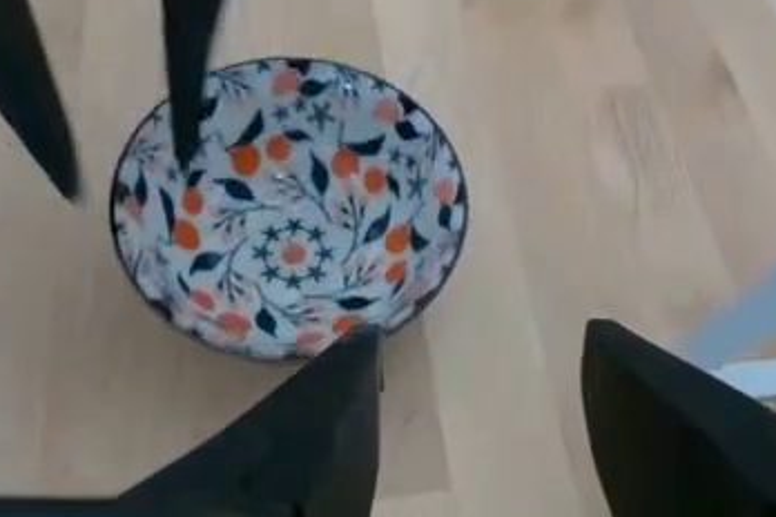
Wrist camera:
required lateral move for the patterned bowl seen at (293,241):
left
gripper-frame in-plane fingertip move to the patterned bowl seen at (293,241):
5.7 cm to the left; 5.2 cm down
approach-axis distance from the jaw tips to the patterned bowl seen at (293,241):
17.3 cm
